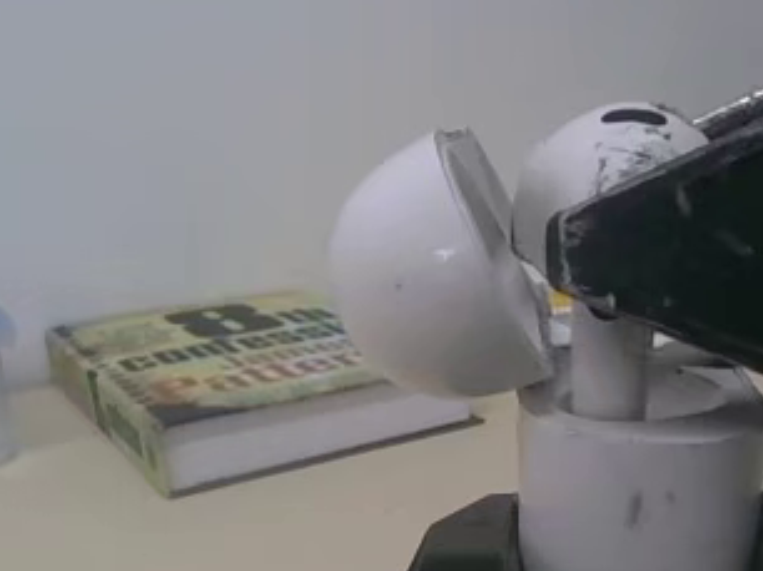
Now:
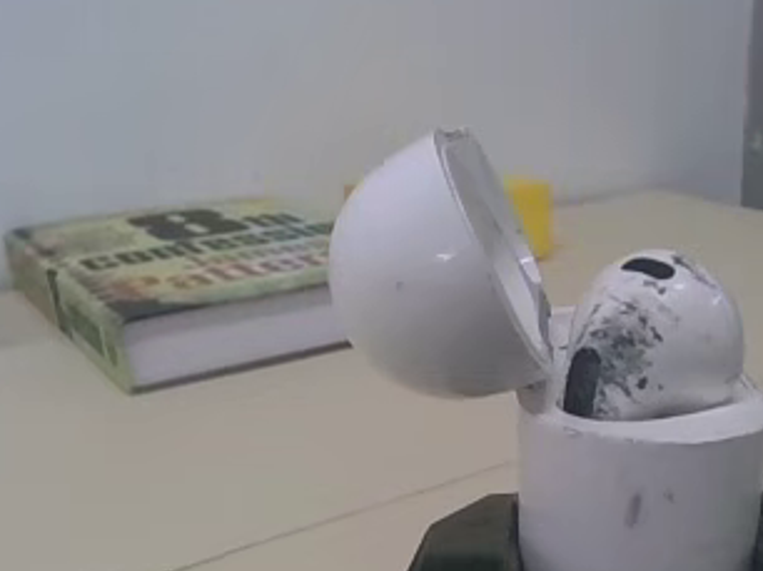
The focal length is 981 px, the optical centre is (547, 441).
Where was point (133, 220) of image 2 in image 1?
[170, 317]
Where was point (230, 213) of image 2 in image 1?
[265, 308]
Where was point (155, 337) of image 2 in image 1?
[194, 441]
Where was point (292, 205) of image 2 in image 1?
[326, 301]
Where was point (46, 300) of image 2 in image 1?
[85, 400]
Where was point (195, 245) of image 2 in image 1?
[231, 343]
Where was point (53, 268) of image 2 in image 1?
[93, 368]
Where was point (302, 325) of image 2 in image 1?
[337, 426]
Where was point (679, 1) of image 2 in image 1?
[701, 95]
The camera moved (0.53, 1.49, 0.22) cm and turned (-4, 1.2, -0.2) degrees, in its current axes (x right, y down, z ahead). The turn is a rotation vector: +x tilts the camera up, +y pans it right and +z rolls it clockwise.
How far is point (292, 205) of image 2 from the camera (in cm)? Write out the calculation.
Match in image 1: (326, 301)
Lens distortion: small
Corrected for the turn = (326, 301) rotated by (4, -1.2, 0.2) degrees = (302, 229)
Parallax in y = 229 − 205 = 24 px
Pixels from centre = 229 − 441 = -212 px
Depth = (focal length × move down − pixels from centre × move ahead) / parallax = (981 × 1.49 − (-212) × 0.22) / 24 = (1461.69 − (-46.64)) / 24 = 1508.33 / 24 = 62.8 cm
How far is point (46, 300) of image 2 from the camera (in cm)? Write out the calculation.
Match in image 1: (85, 400)
Lens distortion: small
Corrected for the turn = (85, 400) rotated by (4, -1.2, 0.2) degrees = (57, 329)
Parallax in y = 329 − 300 = 29 px
Pixels from centre = 329 − 441 = -112 px
Depth = (focal length × move down − pixels from centre × move ahead) / parallax = (981 × 1.49 − (-112) × 0.22) / 29 = (1461.69 − (-24.64)) / 29 = 1486.33 / 29 = 51.3 cm
